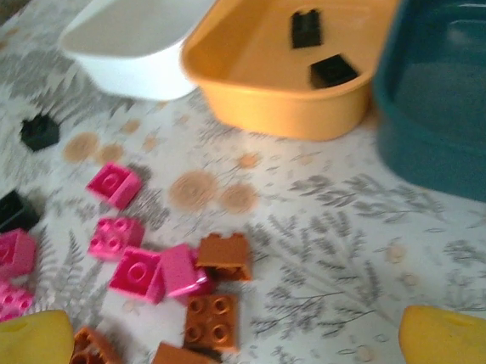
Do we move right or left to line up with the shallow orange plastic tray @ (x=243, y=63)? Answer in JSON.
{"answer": "right"}

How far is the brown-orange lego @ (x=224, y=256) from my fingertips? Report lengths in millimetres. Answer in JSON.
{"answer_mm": 117}

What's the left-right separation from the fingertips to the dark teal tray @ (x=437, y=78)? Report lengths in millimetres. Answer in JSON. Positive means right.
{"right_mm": 178}

